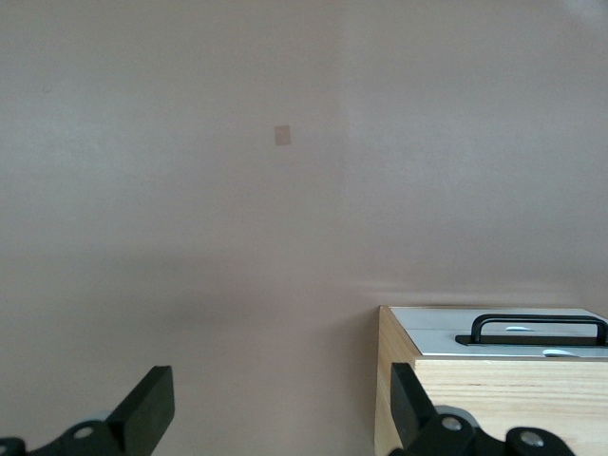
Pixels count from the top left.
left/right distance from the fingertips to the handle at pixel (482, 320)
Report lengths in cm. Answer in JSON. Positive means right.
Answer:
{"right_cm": 22.3}
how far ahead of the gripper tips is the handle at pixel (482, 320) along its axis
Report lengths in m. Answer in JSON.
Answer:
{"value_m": 0.276}
